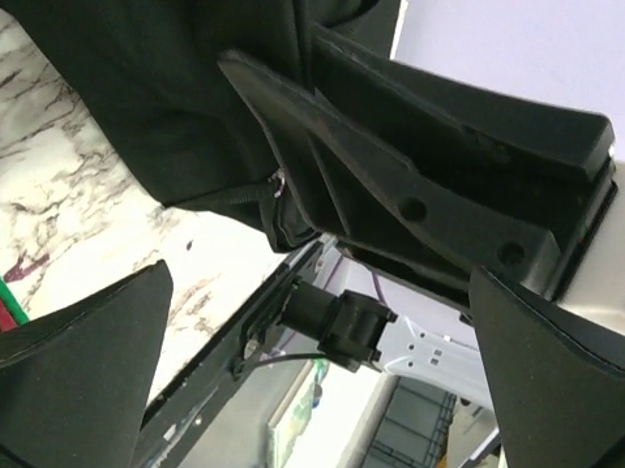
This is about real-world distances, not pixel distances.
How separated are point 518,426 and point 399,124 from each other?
11.2 cm

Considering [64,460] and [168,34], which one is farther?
[168,34]

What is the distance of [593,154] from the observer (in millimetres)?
151

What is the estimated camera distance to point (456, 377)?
558mm

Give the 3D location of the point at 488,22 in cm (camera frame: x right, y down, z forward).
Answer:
(23.8, -28.6, 66.5)

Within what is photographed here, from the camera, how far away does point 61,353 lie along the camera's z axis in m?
0.095

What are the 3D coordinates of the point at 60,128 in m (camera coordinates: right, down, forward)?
(-0.115, -0.049, 0.238)

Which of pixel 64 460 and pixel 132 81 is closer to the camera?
pixel 64 460

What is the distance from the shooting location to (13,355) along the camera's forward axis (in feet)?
0.281

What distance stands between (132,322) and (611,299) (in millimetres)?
136

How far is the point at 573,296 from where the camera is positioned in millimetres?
156

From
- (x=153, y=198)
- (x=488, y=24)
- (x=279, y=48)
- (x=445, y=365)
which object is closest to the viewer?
(x=279, y=48)

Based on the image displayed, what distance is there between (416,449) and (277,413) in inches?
82.00

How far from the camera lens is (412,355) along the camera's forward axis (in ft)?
1.901

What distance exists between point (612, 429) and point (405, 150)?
0.139 meters

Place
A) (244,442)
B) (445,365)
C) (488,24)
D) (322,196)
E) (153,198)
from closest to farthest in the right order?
(322,196)
(153,198)
(445,365)
(488,24)
(244,442)

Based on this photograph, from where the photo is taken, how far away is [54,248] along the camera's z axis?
0.267 metres

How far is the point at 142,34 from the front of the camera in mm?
184

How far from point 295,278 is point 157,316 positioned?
518mm

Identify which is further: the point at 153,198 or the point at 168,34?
the point at 153,198

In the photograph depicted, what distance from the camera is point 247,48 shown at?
17.9 centimetres

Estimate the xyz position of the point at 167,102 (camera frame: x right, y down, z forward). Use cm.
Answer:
(-6.4, -5.8, 22.7)
